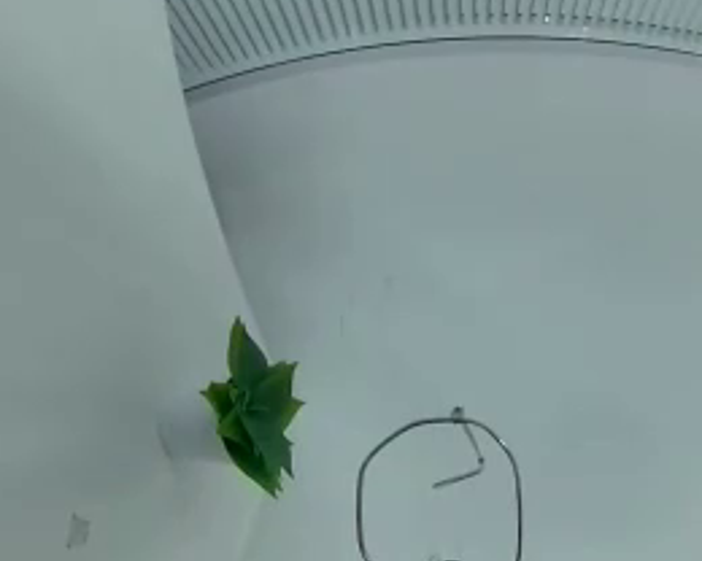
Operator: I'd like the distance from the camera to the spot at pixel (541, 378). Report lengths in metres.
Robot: about 0.603 m
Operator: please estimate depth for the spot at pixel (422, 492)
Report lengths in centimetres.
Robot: about 61.0 cm
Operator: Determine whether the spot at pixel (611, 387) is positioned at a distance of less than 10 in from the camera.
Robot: no
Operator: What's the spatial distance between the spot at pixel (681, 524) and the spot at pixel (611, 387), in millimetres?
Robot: about 279 mm
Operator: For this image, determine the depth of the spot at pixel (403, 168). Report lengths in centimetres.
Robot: about 69.4 cm
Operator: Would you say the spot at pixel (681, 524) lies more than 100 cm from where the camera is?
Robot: no
